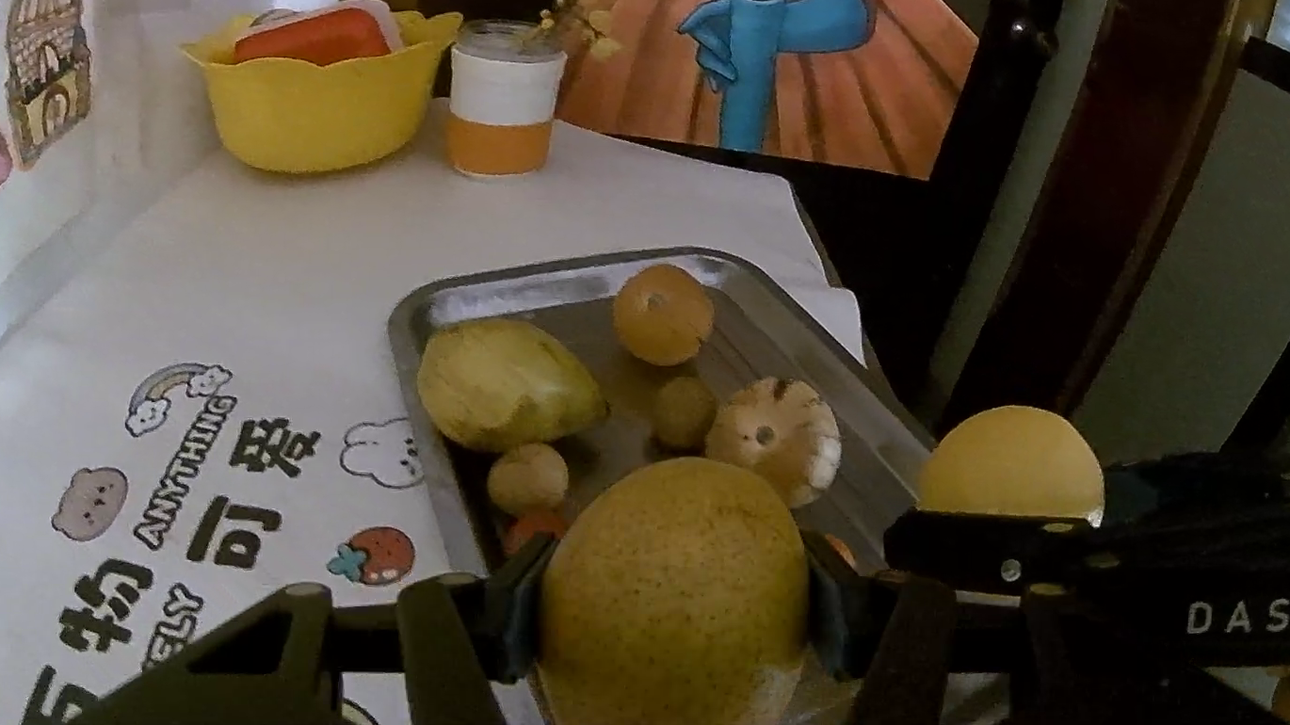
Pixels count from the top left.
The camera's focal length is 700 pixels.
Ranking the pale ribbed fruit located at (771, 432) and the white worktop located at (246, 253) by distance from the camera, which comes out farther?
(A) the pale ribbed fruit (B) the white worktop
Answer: B
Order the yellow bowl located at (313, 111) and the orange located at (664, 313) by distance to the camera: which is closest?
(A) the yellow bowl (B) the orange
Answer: B
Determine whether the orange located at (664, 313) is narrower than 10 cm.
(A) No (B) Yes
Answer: B
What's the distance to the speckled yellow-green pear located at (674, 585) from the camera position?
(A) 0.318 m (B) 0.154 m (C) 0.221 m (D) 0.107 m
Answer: D
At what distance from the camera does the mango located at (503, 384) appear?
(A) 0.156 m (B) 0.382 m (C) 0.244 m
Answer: C
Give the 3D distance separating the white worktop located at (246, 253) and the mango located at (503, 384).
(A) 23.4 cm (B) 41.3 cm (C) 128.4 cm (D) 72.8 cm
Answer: A
